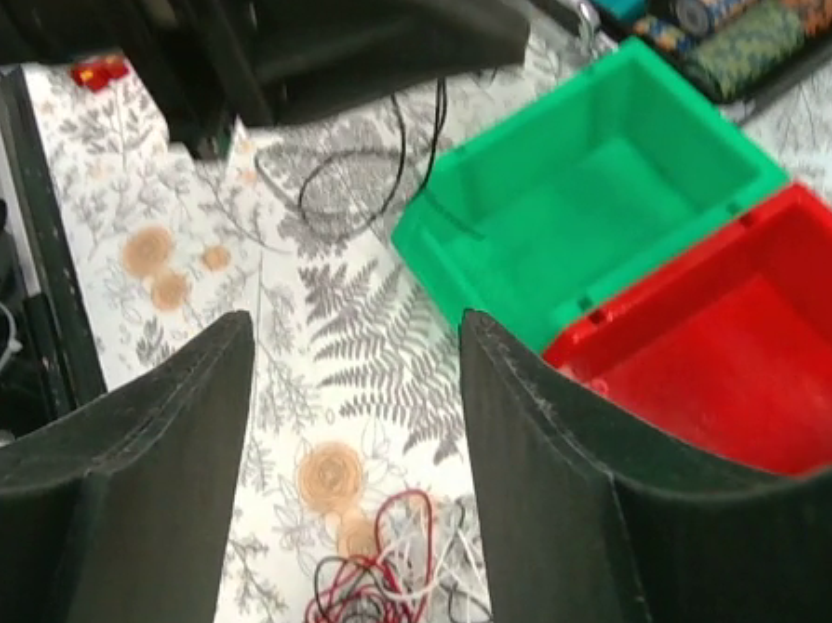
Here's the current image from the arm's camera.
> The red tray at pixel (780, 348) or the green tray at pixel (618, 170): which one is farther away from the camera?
Comparing the red tray at pixel (780, 348) with the green tray at pixel (618, 170), the object at greater depth is the green tray.
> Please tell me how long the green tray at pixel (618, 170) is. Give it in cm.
The longest side of the green tray at pixel (618, 170) is approximately 18.3 cm.
